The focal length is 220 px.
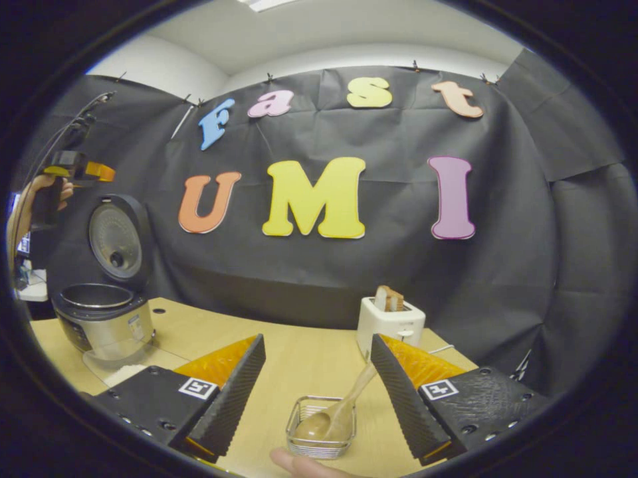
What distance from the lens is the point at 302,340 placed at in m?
0.588

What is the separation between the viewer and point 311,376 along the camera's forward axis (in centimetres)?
38.1

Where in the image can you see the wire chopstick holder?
(320, 428)

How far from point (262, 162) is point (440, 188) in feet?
2.207

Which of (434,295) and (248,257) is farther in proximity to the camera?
(248,257)

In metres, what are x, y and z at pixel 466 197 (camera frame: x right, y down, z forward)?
(0.468, -0.163, 0.574)

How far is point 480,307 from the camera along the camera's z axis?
1.762 ft

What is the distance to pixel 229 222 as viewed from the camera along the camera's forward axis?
0.806 meters

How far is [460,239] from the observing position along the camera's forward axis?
0.577m

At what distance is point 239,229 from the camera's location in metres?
0.789

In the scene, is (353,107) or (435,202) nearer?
(435,202)

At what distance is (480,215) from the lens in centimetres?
55.9

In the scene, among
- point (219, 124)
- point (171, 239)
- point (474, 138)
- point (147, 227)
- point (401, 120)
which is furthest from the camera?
point (219, 124)

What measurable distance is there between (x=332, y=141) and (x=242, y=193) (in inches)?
16.37

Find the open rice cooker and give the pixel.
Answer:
(104,319)

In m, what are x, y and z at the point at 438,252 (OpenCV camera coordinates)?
(0.365, 0.039, 0.600)

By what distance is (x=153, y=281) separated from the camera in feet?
2.864

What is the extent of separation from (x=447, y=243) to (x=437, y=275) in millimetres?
116

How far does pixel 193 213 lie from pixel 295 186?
1.634 feet
